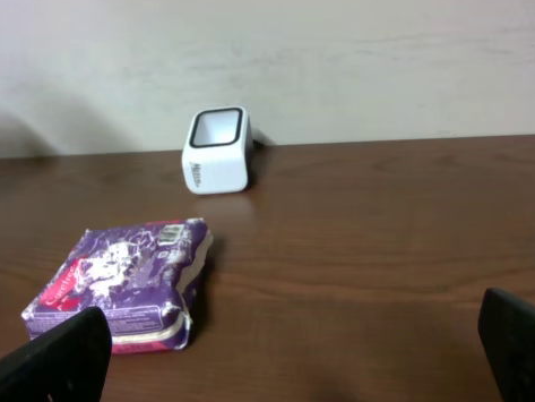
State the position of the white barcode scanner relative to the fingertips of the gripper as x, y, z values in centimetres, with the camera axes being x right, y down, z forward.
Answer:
-8.9, -10.2, 40.0
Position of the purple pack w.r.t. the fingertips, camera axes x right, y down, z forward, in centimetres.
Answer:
-12.6, 2.6, 20.5
